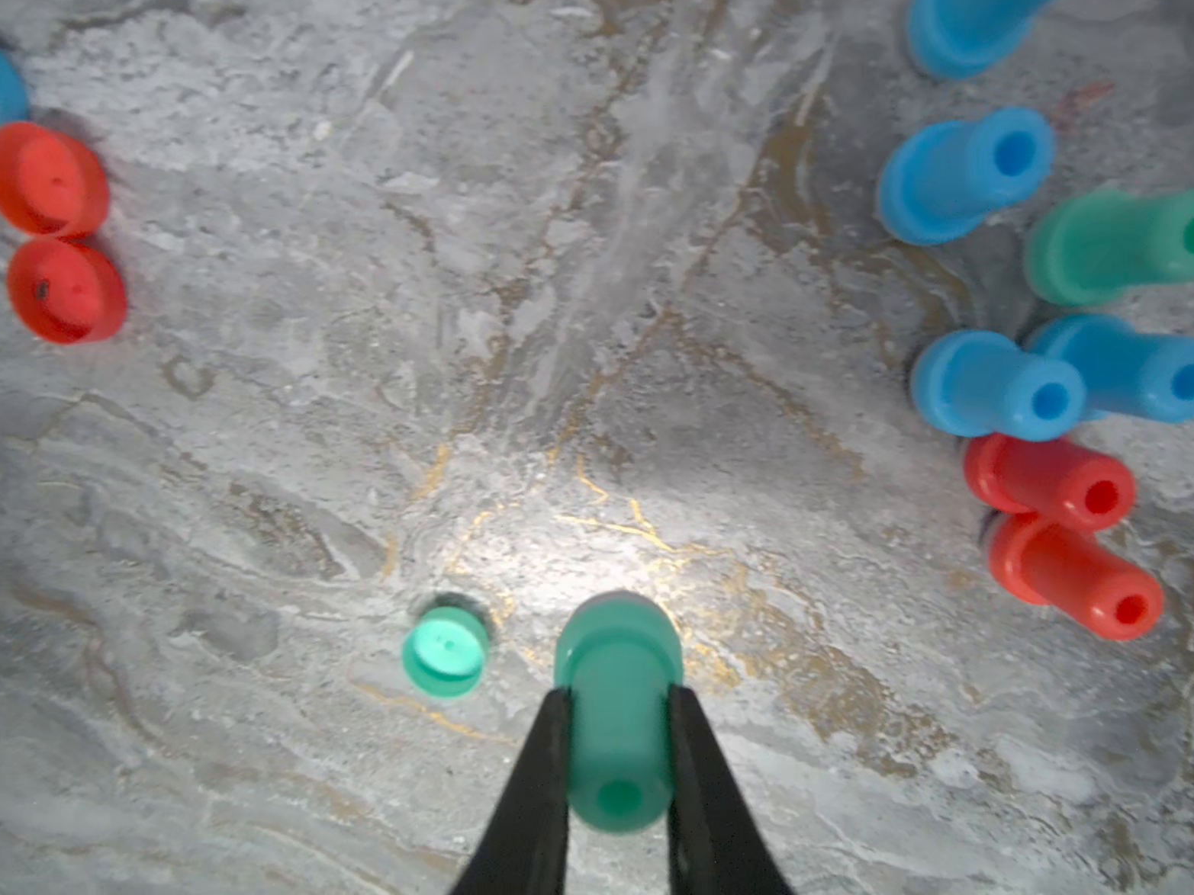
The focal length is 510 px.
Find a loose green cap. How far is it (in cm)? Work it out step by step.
Pixel: (442, 652)
Edge pixels: (429, 695), (461, 608)
Size in the image = sqrt((461 - 429)^2 + (695 - 608)^2) = 93 px
True size ≈ 2.9 cm
Distance from the camera = focal length * true size / size in the image = 510 * 2.9 / 93 = 15.9 cm
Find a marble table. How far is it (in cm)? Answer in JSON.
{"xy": [629, 298], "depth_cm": 14.5}
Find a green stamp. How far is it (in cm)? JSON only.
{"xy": [618, 740], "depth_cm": 7.9}
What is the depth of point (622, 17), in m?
0.131
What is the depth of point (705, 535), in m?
0.158
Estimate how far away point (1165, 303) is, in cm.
14.3
